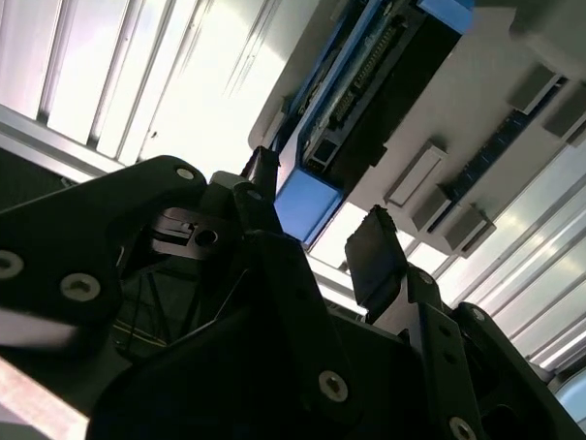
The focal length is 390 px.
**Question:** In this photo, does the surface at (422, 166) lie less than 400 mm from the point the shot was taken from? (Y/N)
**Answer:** Y.

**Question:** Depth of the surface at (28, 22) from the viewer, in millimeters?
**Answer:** 262 mm.

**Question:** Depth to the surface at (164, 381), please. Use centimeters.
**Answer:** 6.1 cm.

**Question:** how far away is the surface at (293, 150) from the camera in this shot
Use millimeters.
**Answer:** 159 mm.

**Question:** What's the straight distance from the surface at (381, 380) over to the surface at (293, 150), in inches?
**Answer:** 4.0 in.

